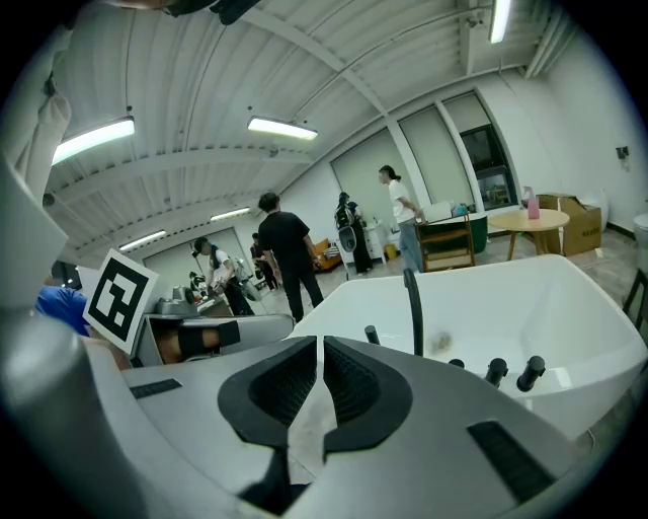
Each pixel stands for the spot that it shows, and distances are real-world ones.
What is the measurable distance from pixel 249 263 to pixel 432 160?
5.926 m

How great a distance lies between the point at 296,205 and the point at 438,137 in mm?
3785

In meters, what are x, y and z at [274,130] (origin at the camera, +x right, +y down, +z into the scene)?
(-0.624, -1.697, 1.601)

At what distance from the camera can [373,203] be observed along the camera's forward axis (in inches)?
124.05

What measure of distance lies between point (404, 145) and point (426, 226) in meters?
1.686

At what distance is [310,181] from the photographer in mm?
3754

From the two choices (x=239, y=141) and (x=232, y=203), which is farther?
(x=232, y=203)

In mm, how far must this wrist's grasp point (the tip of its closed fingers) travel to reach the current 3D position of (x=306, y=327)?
843

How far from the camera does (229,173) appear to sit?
259.5 cm

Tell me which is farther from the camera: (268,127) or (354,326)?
(268,127)

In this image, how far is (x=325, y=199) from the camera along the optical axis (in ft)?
12.134

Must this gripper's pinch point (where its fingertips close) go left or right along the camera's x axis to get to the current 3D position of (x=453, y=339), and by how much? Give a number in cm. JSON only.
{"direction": "right", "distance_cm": 79.2}

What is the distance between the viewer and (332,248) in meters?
3.749

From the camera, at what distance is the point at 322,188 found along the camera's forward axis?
363.4cm

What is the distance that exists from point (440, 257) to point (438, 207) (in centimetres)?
68.1

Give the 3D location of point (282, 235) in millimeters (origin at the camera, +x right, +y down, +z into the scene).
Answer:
(-420, -256, 1580)

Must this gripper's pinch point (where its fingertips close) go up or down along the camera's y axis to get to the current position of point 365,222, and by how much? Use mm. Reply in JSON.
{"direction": "up", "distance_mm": 859}

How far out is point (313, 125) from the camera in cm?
218.6

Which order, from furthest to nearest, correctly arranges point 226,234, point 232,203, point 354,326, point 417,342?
point 226,234, point 232,203, point 354,326, point 417,342

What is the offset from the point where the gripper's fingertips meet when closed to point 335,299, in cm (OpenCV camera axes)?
(10.2, 23.8, 98.7)

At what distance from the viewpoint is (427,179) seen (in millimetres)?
2359

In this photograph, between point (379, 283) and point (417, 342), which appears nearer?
point (417, 342)

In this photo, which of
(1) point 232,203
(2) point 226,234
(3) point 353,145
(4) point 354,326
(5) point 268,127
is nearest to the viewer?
(4) point 354,326

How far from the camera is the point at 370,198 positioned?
3146mm

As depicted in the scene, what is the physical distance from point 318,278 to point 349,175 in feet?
8.236

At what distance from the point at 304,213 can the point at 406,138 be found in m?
3.079

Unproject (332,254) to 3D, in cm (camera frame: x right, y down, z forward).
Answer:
(24.5, -11.9, 371.6)
